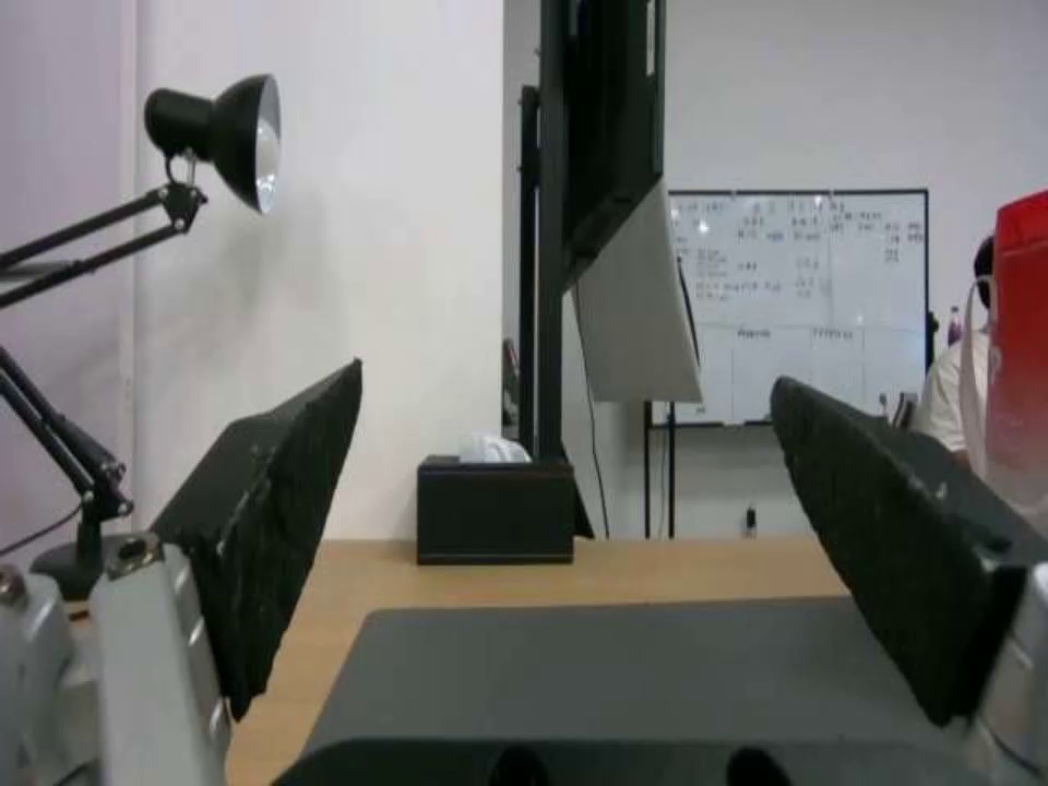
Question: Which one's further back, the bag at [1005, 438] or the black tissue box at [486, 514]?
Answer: Looks like the black tissue box.

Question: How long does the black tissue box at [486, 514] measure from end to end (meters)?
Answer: Probably 0.197m.

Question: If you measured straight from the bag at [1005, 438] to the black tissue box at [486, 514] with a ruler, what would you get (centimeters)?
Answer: ~49.9cm

